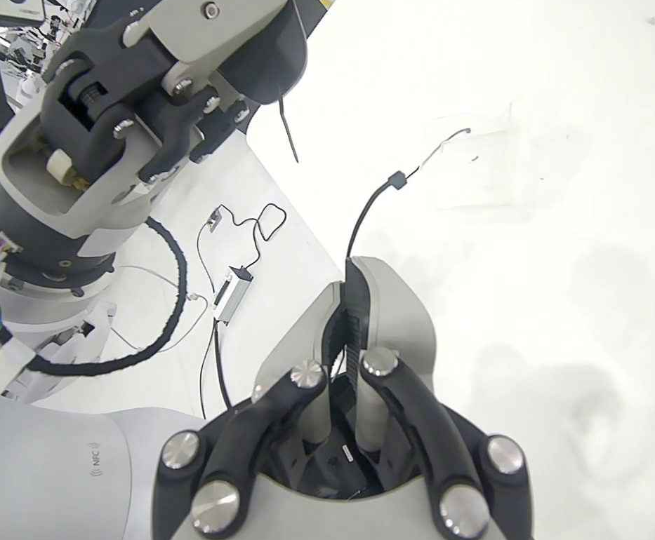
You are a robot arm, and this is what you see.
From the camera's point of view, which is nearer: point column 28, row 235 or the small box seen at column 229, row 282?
Point column 28, row 235.
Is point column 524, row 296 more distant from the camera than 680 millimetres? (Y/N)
N.
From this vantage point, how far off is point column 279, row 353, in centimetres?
9.4 centimetres.
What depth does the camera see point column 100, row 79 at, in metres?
0.097 metres.
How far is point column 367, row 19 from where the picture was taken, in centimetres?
55.9 centimetres.
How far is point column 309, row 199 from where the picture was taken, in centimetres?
52.4 centimetres.
